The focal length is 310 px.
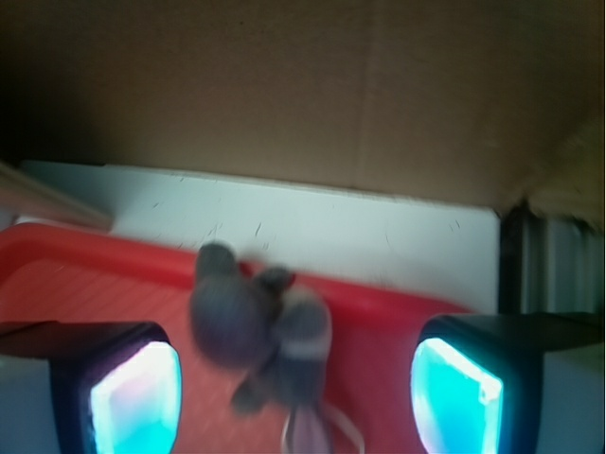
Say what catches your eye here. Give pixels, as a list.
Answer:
- mouse (261, 326)

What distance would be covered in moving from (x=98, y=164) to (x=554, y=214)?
246 mm

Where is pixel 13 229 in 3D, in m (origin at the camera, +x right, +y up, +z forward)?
(-0.155, 0.001, 0.164)

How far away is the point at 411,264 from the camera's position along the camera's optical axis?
0.149 meters

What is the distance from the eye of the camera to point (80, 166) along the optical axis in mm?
193

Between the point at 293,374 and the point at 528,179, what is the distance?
11.8 centimetres

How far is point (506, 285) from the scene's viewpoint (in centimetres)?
14.0

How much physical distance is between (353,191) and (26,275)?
194 mm

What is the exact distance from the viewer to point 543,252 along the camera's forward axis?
134 millimetres

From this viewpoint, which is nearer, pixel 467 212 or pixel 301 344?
pixel 301 344

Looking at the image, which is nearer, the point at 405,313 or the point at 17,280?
the point at 405,313

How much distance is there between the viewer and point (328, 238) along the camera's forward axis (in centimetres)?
15.9

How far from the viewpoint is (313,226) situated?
0.162 m

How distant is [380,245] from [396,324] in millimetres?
40

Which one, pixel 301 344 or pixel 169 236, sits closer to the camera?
pixel 301 344

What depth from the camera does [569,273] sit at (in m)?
0.129

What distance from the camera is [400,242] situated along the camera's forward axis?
153 millimetres

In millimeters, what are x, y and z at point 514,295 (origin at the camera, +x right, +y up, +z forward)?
(105, -30, 138)
